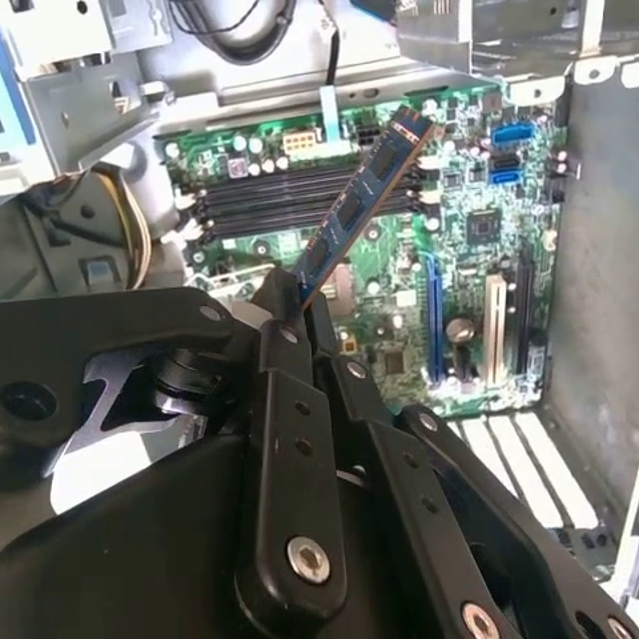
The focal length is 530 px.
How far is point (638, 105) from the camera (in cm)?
24.9
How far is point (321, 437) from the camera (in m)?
0.087
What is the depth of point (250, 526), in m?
0.066
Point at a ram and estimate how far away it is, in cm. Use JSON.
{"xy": [361, 213], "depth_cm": 13.5}
